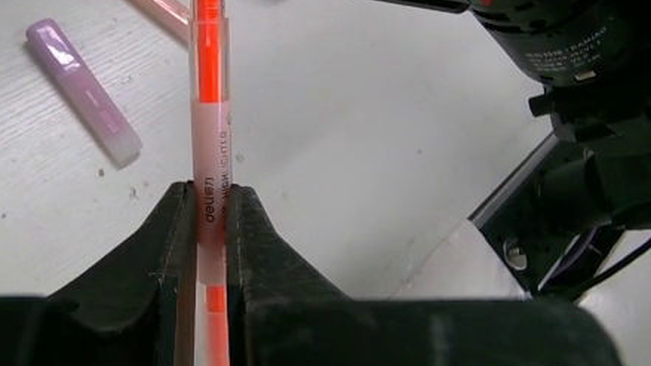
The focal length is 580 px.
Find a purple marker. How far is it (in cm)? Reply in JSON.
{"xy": [49, 43], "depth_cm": 41.6}
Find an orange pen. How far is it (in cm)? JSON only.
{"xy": [208, 24], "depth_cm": 12.7}
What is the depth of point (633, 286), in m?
0.57
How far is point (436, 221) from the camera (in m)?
0.51
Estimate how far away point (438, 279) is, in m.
0.48
